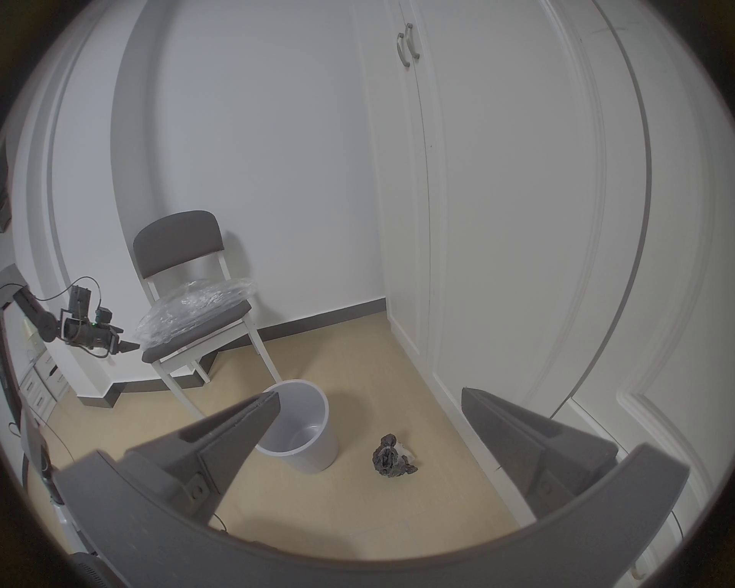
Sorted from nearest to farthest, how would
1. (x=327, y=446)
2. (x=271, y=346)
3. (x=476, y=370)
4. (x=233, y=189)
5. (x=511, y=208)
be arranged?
(x=511, y=208) → (x=476, y=370) → (x=327, y=446) → (x=233, y=189) → (x=271, y=346)

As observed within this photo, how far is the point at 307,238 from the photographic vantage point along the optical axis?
0.948m

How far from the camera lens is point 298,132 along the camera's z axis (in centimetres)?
72.4

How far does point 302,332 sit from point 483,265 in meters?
1.062

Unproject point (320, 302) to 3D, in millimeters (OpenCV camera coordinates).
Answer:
(-265, 48, 1113)

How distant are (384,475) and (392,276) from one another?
0.675 metres

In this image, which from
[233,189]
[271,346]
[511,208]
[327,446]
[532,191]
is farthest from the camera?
[271,346]

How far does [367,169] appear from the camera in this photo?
0.882 meters

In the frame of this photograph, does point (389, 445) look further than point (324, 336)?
No

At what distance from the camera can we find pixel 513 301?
0.268 metres

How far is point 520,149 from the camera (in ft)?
0.589

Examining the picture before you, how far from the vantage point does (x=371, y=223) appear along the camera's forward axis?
1.006m

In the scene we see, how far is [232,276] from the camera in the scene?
0.906 m

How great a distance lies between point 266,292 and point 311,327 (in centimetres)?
33.7

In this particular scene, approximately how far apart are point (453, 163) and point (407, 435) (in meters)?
0.757

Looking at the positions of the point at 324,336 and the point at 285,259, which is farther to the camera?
the point at 324,336

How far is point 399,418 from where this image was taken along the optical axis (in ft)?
2.046

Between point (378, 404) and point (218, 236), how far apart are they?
96.4cm

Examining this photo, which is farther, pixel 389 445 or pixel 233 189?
pixel 233 189

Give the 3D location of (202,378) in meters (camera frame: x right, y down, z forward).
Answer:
(-0.851, 0.432, 0.790)

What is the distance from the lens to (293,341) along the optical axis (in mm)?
1085

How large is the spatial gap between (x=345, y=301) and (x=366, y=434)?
2.375ft

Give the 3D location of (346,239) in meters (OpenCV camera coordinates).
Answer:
(-0.108, -0.288, 1.005)
